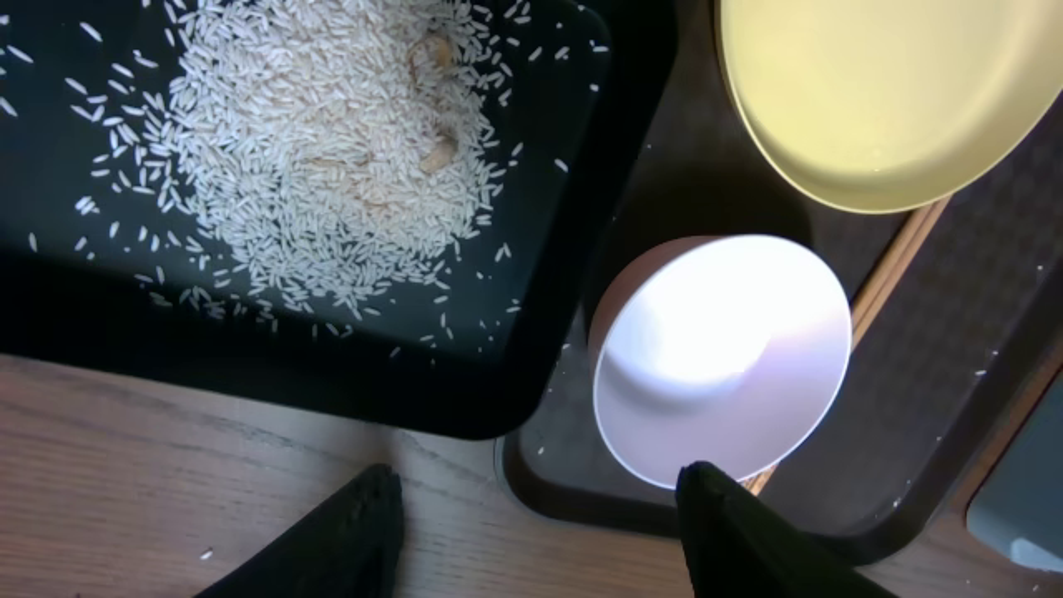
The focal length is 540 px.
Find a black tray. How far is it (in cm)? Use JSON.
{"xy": [459, 389], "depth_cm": 24.8}
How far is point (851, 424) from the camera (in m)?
0.319
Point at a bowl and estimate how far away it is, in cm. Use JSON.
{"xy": [721, 338], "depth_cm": 27.2}
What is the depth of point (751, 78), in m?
0.233
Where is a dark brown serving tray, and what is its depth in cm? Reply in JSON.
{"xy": [969, 321], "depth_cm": 31.2}
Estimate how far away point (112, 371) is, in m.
0.183
